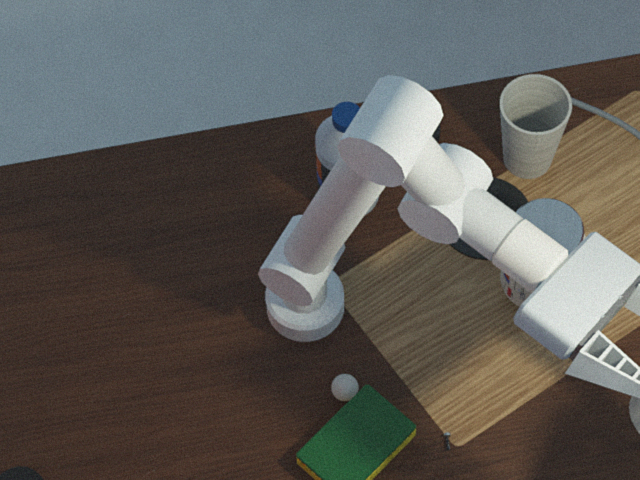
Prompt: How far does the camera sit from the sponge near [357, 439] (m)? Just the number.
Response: 1.69

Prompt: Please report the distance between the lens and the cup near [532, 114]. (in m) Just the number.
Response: 1.84

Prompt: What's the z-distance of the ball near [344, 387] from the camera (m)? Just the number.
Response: 1.71

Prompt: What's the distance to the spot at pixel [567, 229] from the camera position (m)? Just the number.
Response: 1.69

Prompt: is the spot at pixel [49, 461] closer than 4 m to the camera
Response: yes

